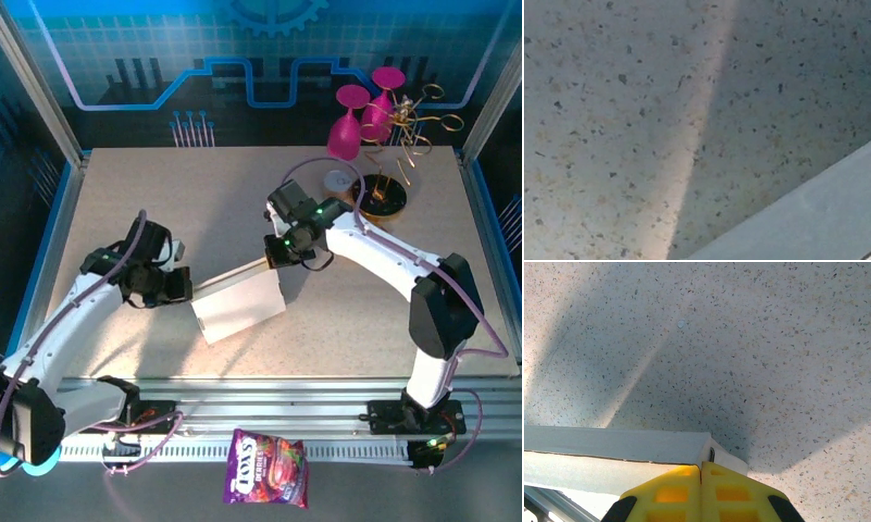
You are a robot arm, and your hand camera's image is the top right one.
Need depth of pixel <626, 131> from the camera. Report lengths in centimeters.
About 21.0 cm.

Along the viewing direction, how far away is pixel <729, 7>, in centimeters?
About 22.0 cm.

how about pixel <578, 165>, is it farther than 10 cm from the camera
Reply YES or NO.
YES

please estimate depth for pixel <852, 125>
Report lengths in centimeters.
I'd say 24.7 cm.

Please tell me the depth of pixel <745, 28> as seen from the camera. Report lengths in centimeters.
Somewhere near 22.3 cm.

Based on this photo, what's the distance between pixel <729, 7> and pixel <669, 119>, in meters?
About 0.055 m.

